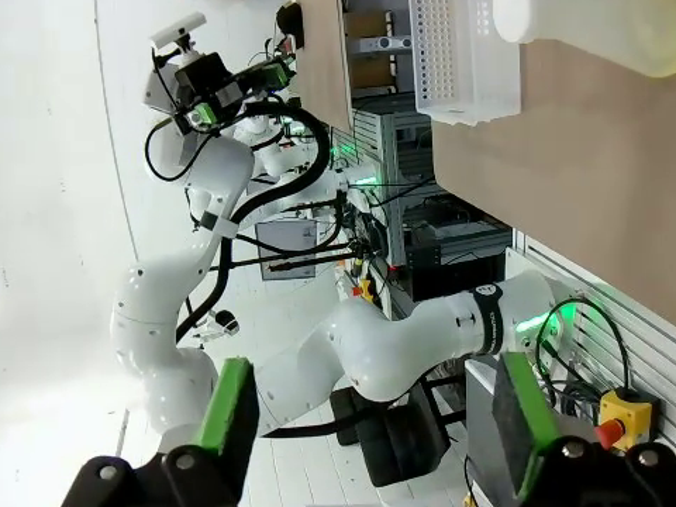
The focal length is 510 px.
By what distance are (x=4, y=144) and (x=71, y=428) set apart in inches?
99.90

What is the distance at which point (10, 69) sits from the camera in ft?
12.076

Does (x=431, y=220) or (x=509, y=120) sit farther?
(x=431, y=220)

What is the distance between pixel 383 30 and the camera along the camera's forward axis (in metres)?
3.463

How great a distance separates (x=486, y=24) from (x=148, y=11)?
4.296 meters

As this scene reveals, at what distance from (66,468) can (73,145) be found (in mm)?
2705

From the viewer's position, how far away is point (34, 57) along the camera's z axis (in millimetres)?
3730

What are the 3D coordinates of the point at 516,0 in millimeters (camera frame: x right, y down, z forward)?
(124, -178, 313)

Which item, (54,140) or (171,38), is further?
(54,140)

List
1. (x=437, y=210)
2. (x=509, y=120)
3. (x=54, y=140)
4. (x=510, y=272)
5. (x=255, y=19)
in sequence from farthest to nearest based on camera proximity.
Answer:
(x=255, y=19), (x=54, y=140), (x=437, y=210), (x=510, y=272), (x=509, y=120)

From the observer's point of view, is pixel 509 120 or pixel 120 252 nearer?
pixel 509 120

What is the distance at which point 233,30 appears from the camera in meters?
4.261

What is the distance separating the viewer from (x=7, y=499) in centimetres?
252.2

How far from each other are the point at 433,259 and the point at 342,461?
161.8 cm

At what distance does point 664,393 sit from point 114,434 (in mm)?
3508

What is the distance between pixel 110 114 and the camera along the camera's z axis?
4100mm

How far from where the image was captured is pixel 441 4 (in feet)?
2.422

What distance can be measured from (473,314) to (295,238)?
1.960 metres

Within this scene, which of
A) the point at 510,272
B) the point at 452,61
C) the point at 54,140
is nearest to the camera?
the point at 452,61

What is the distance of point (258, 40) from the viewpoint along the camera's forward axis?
4356mm

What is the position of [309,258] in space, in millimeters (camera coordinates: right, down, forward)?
(-146, 25, 2567)

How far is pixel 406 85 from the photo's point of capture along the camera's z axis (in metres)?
3.475

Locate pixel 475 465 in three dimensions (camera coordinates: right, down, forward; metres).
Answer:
(0.334, 0.526, 1.156)
